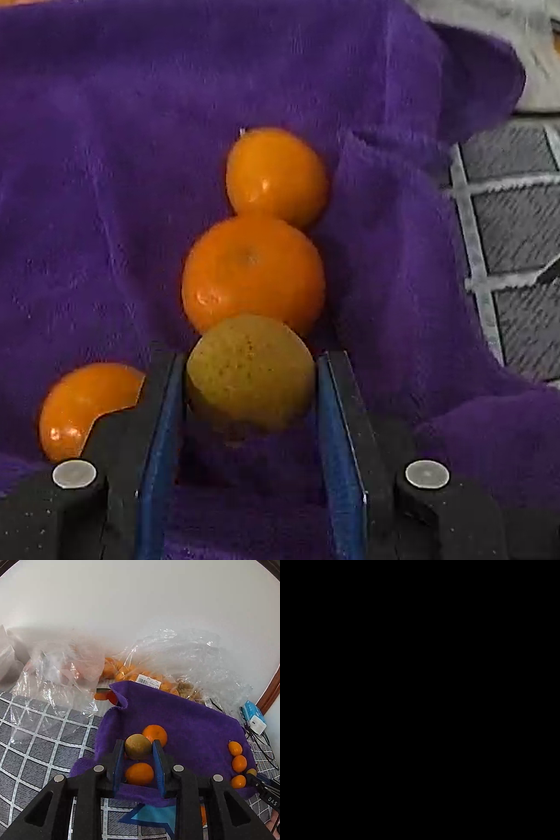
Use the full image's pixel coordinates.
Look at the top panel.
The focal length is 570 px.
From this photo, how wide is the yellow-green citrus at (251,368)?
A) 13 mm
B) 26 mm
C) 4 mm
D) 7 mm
B)
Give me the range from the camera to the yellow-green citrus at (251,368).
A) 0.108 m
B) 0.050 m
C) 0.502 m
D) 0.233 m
A)
